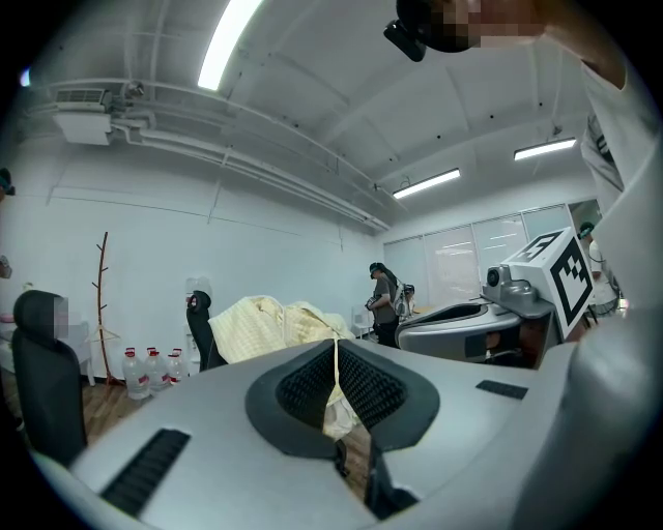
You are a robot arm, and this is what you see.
**Depth reading at pixel x=363, y=231?
1. 1.1 m 2. 2.1 m 3. 3.9 m**
3.

**camera to pixel x=330, y=236 longer than camera to pixel x=220, y=267?
1. Yes 2. No**
1.

**What's the as-the-crow-flies distance from pixel x=336, y=201 to pixel x=330, y=236?
1. 0.8 m 2. 0.4 m**
1.

**At what distance from the camera does pixel x=249, y=141 appear?
1. 3.3 m 2. 1.9 m 3. 0.7 m 4. 1.1 m**
2.

**Which is nearest the camera out of pixel x=428, y=262 and pixel x=275, y=130?
1. pixel x=428, y=262 2. pixel x=275, y=130**
2.

